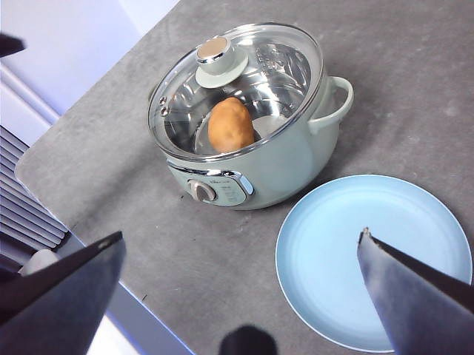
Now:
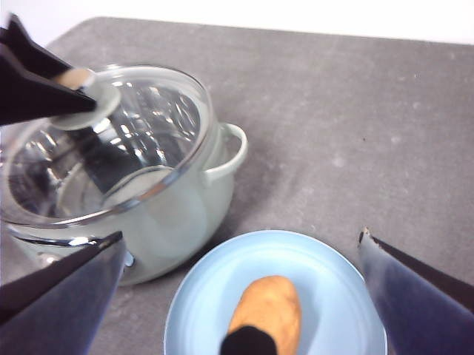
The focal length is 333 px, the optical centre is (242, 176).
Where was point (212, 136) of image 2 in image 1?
[321, 89]
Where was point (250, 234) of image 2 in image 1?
[351, 177]
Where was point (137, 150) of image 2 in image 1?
[254, 101]
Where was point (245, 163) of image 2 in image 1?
[351, 112]
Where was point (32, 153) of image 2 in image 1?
[178, 103]
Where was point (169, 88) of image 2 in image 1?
[286, 44]
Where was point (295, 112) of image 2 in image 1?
[409, 58]
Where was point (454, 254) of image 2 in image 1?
out of view
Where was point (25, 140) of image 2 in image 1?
[174, 93]
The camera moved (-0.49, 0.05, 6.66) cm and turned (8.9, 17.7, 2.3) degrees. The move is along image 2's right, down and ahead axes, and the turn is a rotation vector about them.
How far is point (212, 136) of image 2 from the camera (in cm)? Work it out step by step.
Same point in image 1: (321, 89)
Lens distortion: small
Corrected for the turn = (321, 89) rotated by (-8.9, -17.7, -2.3) degrees = (213, 143)
Shift in y = 143 − 136 = 7 px, too small to triangulate
Estimated depth ≈ 33.1 cm
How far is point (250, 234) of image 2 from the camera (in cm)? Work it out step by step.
Same point in image 1: (351, 177)
Lens distortion: small
Corrected for the turn = (351, 177) rotated by (-8.9, -17.7, -2.3) degrees = (246, 226)
Shift in y = 226 − 234 = -8 px, too small to triangulate
Estimated depth ≈ 37.5 cm
